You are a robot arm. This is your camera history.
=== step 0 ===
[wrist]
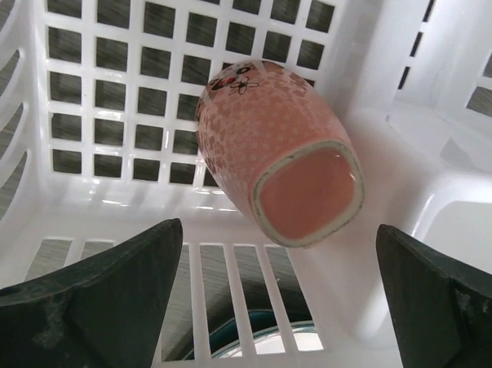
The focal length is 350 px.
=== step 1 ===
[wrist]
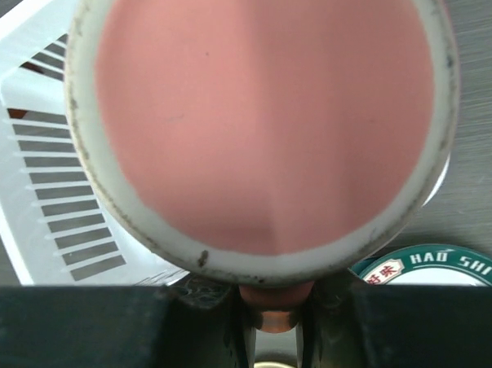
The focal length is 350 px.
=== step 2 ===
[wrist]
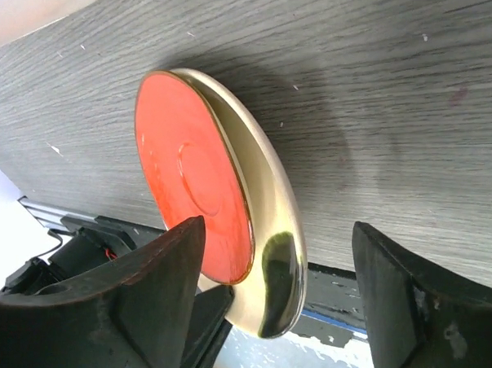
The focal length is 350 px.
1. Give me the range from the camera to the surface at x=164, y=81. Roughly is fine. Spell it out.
sixteen centimetres
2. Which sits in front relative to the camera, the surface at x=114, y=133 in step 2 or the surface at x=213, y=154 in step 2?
the surface at x=213, y=154 in step 2
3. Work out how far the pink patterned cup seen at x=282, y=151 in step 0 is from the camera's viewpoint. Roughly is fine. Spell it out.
thirteen centimetres
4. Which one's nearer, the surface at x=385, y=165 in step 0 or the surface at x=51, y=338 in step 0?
the surface at x=51, y=338 in step 0
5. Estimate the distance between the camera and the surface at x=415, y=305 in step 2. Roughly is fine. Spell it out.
eight centimetres
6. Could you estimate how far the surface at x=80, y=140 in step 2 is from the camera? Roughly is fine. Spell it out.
thirty-four centimetres
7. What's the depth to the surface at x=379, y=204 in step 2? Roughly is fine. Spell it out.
seventeen centimetres
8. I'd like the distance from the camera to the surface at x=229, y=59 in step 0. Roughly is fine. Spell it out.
nineteen centimetres
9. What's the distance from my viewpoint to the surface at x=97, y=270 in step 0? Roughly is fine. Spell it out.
nine centimetres
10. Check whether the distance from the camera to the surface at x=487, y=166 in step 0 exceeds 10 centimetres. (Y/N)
Y
